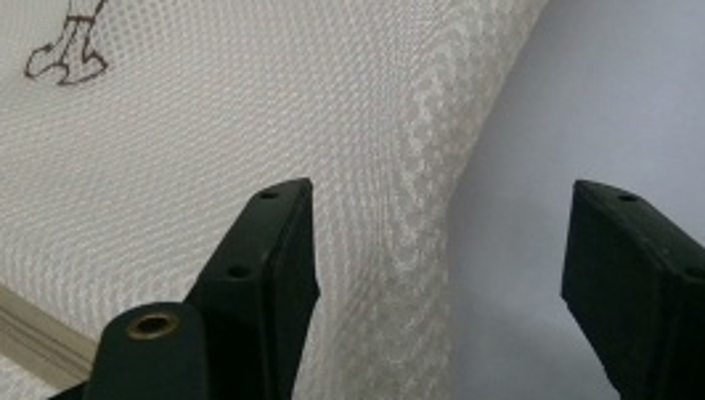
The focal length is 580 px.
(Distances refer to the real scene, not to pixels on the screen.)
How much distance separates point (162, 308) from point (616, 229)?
0.208 ft

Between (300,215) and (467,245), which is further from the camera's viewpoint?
(467,245)

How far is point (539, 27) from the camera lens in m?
0.18

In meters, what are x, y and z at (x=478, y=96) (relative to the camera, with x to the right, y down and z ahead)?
(0.025, -0.020, 0.113)

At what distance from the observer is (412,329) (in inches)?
3.81

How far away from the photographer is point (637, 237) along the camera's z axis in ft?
0.26

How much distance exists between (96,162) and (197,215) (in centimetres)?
4.9

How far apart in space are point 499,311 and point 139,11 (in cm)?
16.4

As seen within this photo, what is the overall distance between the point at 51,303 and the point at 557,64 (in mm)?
157

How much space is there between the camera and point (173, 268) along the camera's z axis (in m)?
0.15

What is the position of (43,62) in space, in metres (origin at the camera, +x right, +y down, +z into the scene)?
(-0.117, -0.053, 0.227)

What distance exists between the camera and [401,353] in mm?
96

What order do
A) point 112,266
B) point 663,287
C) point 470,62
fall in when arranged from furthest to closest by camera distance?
1. point 112,266
2. point 470,62
3. point 663,287

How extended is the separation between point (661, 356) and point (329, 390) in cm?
5.8

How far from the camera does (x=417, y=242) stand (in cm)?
10.3

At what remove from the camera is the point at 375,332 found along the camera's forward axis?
0.10 m

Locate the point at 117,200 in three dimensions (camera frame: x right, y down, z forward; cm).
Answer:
(-7.1, 0.0, 18.1)

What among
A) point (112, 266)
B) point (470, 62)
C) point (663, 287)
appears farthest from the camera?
point (112, 266)

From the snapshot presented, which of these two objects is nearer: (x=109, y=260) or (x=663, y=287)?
(x=663, y=287)

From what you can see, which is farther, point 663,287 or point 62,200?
point 62,200

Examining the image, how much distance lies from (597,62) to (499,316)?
0.265 ft

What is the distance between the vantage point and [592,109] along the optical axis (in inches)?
6.03

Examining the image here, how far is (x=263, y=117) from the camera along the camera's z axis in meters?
0.18
